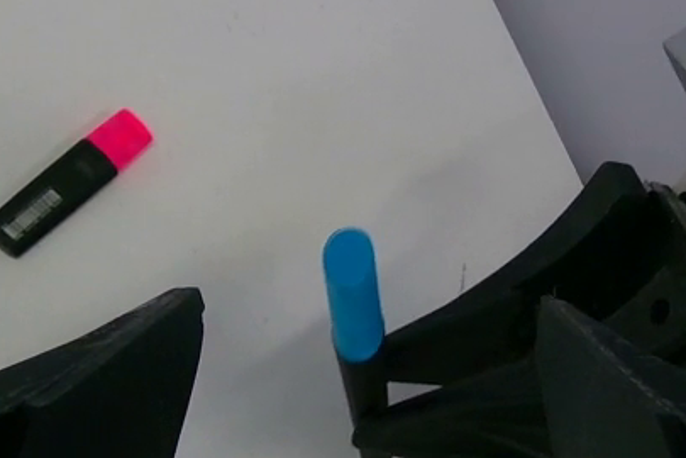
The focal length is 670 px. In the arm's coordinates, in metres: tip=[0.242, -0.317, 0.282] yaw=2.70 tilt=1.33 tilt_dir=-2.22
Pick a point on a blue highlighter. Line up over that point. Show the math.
Blue highlighter: pixel (351, 284)
Going straight down, the gripper lands at: (52, 410)
Offset right in the image ≈ 0.021 m
Offset up in the image ≈ 0.017 m
Image right, in the arm's axes = (cos(yaw), sin(yaw)) = (cos(2.70), sin(2.70)) = (-0.904, 0.427)
Image up, in the arm's axes = (-sin(yaw), cos(yaw)) = (-0.427, -0.904)
Move = offset right * image right + offset up * image up = 0.021 * (-0.904, 0.427) + 0.017 * (-0.427, -0.904) = (-0.026, -0.006) m
Target = tip + move = (0.242, -0.317) + (-0.026, -0.006) = (0.216, -0.323) m
Distance to move = sqrt((-0.026)^2 + (-0.006)^2) = 0.027 m
Already lined up (within 0.02 m)? 0.027 >= 0.02, so no
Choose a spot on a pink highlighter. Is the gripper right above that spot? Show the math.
Pink highlighter: pixel (70, 182)
Going straight down, the gripper lands at: (52, 410)
Offset right in the image ≈ -0.016 m, ignoring height (the point only appears right of the landing spot because of the viewpoint)
Offset up in the image ≈ 0.118 m
Image right, in the arm's axes = (cos(yaw), sin(yaw)) = (cos(2.70), sin(2.70)) = (-0.904, 0.427)
Image up, in the arm's axes = (-sin(yaw), cos(yaw)) = (-0.427, -0.904)
Move = offset right * image right + offset up * image up = -0.016 * (-0.904, 0.427) + 0.118 * (-0.427, -0.904) = (-0.036, -0.114) m
Target = tip + move = (0.242, -0.317) + (-0.036, -0.114) = (0.206, -0.431) m
Distance to move = sqrt((-0.036)^2 + (-0.114)^2) = 0.120 m
Lined up (within 0.02 m)? 0.120 >= 0.02, so no
